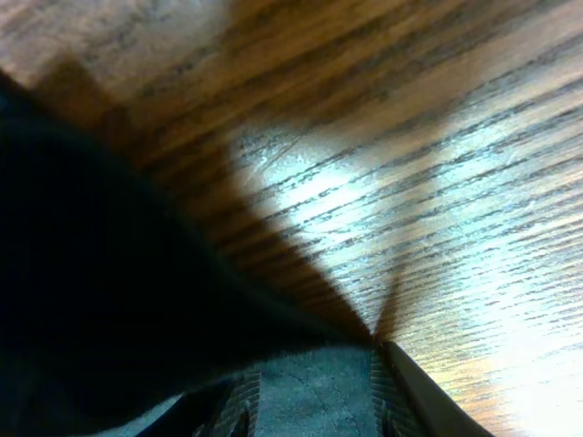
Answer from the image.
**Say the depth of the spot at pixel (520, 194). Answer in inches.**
2.3 inches.

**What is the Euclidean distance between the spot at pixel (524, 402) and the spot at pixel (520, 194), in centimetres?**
9.6 centimetres.

